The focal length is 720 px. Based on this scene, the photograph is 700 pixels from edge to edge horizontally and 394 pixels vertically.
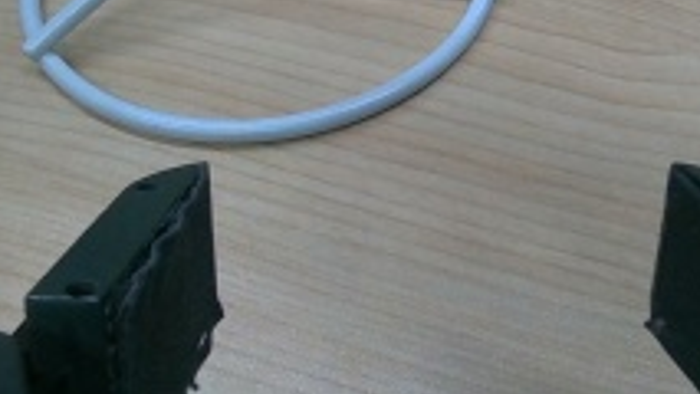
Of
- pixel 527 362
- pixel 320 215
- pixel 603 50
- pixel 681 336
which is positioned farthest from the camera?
pixel 603 50

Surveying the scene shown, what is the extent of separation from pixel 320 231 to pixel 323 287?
0.013m

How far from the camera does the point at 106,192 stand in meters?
0.161

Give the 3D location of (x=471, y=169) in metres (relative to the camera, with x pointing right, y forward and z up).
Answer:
(0.027, 0.159, 0.006)

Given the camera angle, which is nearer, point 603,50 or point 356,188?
point 356,188

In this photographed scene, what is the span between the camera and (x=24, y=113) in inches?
6.93

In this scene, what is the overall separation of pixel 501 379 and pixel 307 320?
0.126 feet

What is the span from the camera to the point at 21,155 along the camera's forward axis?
0.169 meters

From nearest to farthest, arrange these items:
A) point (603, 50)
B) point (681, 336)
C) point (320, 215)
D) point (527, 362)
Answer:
point (681, 336), point (527, 362), point (320, 215), point (603, 50)

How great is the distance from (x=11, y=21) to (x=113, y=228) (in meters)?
0.143

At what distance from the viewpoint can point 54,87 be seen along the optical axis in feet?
0.593

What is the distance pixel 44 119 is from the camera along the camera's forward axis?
174 mm

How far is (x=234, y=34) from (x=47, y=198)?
0.063 m

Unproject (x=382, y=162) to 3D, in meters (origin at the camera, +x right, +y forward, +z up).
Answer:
(0.008, 0.161, 0.008)

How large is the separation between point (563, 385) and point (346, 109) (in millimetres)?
76

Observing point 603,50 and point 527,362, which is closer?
point 527,362

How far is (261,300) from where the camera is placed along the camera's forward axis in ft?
0.472

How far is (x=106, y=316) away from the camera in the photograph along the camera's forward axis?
65mm

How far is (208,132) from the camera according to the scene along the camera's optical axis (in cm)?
16.5

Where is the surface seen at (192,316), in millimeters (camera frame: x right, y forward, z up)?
(-20, 91, -15)

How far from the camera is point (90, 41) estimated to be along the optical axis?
0.189 meters

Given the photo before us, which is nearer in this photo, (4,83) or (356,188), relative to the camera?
(356,188)

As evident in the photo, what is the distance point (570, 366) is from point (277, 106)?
0.089 meters
